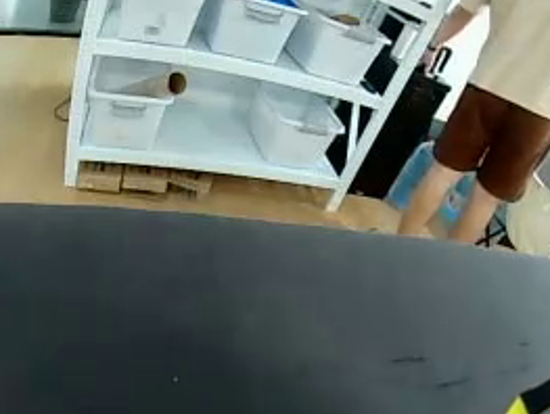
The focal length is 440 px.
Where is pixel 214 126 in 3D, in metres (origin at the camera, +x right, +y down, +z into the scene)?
(-0.260, -0.350, 1.862)

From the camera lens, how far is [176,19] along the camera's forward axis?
131.1 cm

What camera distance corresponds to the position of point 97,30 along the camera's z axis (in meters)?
1.25

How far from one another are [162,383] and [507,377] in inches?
14.49

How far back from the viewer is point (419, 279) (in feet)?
1.64

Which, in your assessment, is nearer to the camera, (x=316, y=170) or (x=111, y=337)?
(x=111, y=337)

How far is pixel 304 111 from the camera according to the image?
6.135 feet

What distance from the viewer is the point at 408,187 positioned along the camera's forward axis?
220.7 centimetres

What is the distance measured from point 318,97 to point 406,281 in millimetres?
1522

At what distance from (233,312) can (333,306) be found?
0.10 meters

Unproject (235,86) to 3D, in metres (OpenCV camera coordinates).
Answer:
(-0.187, -0.559, 1.980)

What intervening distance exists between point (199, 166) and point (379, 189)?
3.207ft

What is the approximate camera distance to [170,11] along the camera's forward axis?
128.4 cm

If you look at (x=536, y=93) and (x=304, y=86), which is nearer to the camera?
(x=536, y=93)

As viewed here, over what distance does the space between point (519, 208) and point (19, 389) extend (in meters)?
1.86

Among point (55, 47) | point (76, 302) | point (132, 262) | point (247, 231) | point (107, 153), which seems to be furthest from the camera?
point (55, 47)

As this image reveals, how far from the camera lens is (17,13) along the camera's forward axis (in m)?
2.63

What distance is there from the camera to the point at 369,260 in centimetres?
49.1

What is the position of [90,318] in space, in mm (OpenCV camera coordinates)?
(-143, 80, 311)

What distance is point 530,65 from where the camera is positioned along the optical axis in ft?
4.08

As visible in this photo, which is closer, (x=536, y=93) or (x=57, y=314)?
(x=57, y=314)

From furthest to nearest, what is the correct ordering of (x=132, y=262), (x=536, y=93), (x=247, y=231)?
(x=536, y=93), (x=247, y=231), (x=132, y=262)

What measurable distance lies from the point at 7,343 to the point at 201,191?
57.98 inches
